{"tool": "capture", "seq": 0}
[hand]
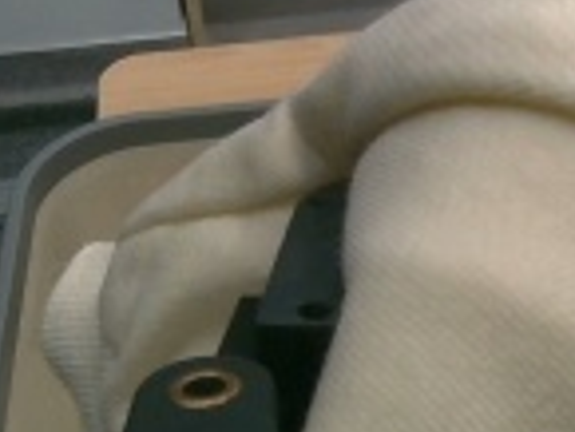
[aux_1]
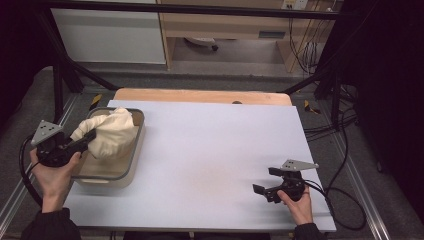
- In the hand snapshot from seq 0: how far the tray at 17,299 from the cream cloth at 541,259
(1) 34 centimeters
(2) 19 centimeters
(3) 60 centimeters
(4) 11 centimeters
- (2) 19 centimeters
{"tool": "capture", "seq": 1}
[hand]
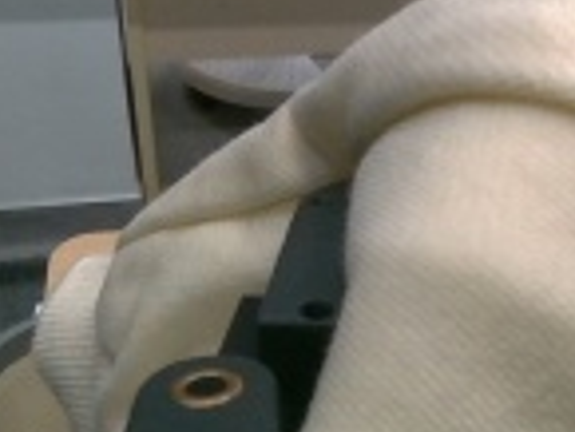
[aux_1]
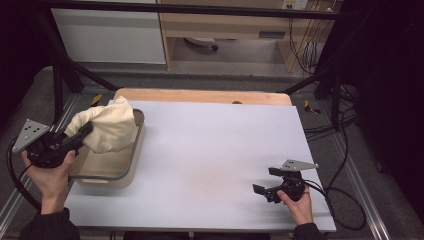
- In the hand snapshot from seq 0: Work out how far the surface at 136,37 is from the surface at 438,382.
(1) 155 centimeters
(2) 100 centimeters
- (1) 155 centimeters
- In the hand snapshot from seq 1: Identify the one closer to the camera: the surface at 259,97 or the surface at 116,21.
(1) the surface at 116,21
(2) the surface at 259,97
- (1) the surface at 116,21
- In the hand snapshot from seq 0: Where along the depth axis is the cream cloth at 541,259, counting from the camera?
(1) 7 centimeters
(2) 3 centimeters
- (1) 7 centimeters
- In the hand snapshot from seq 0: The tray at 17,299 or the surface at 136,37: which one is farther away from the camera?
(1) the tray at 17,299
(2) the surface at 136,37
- (2) the surface at 136,37
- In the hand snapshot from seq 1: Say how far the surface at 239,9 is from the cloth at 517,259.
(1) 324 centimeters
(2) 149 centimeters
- (2) 149 centimeters
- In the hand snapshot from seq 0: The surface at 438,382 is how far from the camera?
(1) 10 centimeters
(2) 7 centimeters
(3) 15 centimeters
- (2) 7 centimeters
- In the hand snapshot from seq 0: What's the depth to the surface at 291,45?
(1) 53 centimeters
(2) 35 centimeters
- (1) 53 centimeters
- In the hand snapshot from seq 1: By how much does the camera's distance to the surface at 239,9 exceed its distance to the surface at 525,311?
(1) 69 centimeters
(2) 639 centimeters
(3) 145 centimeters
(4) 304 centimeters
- (3) 145 centimeters
